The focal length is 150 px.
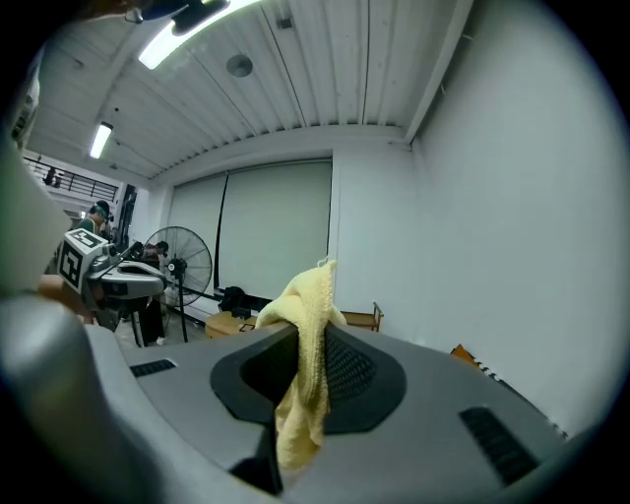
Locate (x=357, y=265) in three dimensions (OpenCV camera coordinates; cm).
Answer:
(45.1, 17.3, 155.9)

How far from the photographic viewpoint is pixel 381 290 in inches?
58.20

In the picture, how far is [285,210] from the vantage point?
1.964 meters

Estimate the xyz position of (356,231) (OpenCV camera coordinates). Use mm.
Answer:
(449, -192, 1589)

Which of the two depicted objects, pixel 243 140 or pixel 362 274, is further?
pixel 243 140

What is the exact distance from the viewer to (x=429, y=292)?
1.256 meters

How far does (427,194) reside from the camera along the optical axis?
134.1 centimetres

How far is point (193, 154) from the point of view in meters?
2.091

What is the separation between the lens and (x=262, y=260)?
1984mm

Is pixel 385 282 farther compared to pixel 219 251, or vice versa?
pixel 219 251

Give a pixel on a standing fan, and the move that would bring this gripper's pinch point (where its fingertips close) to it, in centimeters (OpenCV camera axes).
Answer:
(182, 267), offset (-131.7, 12.6, 107.4)

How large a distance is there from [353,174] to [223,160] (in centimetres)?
208.8

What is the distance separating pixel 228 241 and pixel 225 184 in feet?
3.406

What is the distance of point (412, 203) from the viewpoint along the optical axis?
58.03 inches

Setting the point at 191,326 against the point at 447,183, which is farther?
the point at 191,326

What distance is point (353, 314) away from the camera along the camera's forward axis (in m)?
1.445

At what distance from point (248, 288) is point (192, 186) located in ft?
8.288

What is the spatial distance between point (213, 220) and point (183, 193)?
1.363 metres
